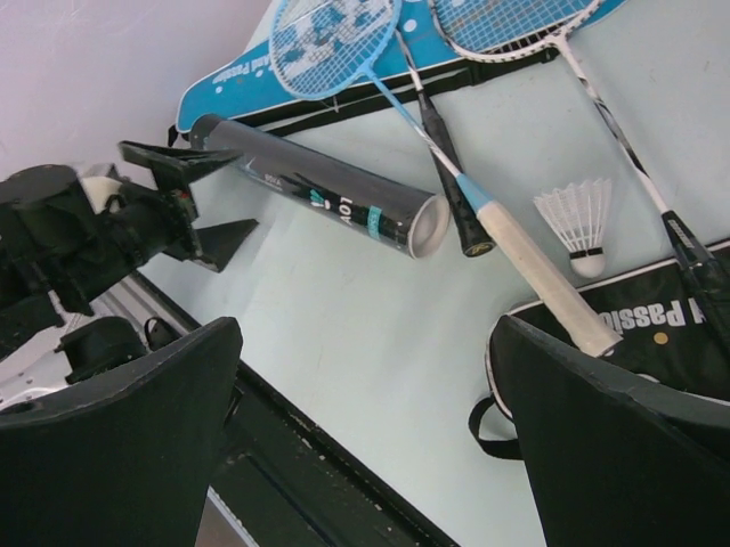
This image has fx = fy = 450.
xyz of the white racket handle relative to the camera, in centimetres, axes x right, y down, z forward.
(16.7, 4.5, 33.5)

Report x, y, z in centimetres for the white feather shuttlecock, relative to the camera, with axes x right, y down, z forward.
(18.2, -5.8, 39.5)

